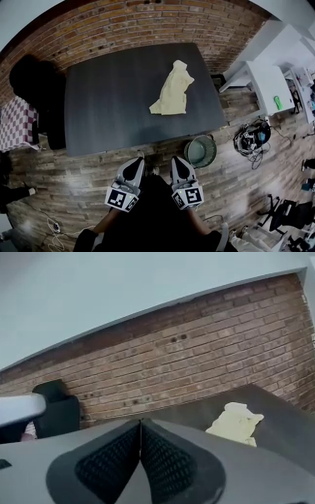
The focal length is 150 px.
estimated depth of the garment @ (235, 423) (cm) = 54.9
range to pixel (120, 346) (cm) = 97.0
pixel (62, 303) distance from viewpoint (cm) = 82.2
pixel (18, 343) distance from lens (cm) = 94.1
point-to-point distance the garment @ (235, 423)–pixel (202, 299) (cm) = 73.5
depth to pixel (4, 362) (cm) = 100.9
